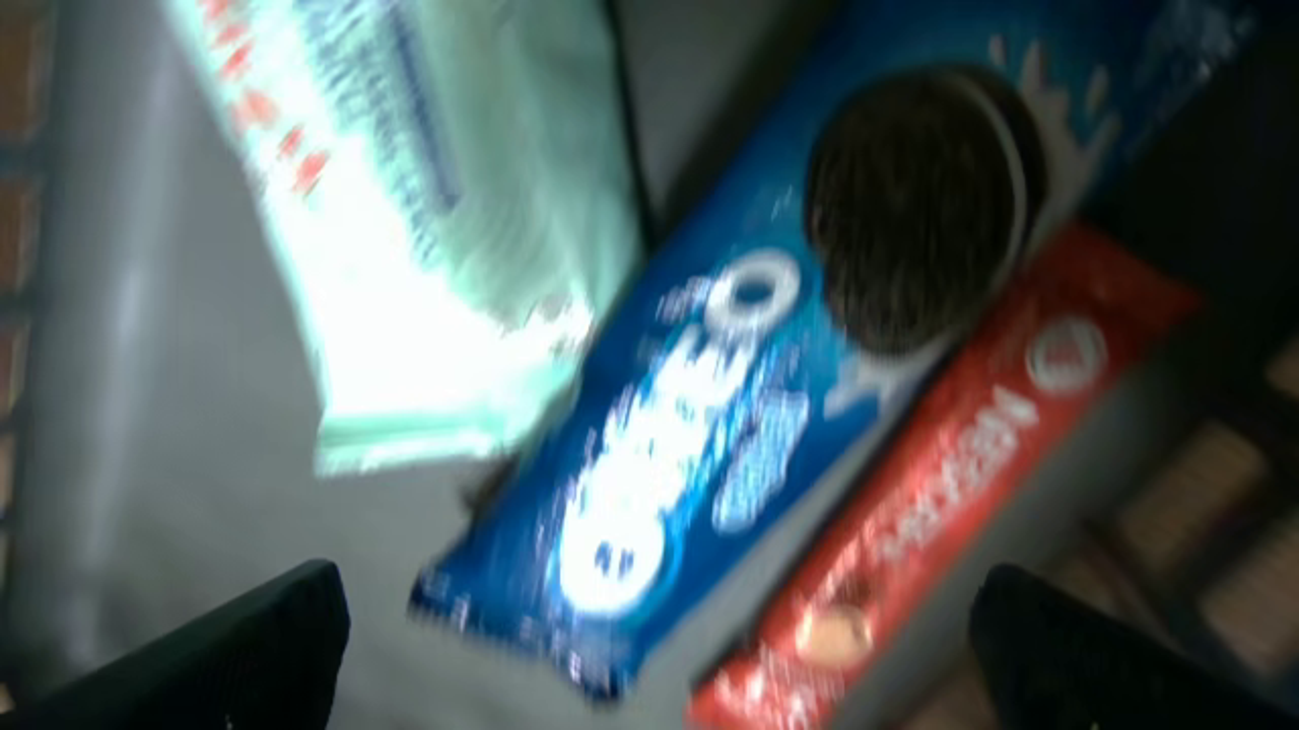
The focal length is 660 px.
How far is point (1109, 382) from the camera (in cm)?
12.4
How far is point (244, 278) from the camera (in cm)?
15.6
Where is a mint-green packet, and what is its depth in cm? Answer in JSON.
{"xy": [421, 114], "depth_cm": 11.3}
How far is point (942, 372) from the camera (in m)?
0.131
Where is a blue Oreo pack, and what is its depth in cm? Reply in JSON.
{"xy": [733, 396], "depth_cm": 12.0}
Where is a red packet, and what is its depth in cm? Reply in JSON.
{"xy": [1088, 307], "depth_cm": 11.9}
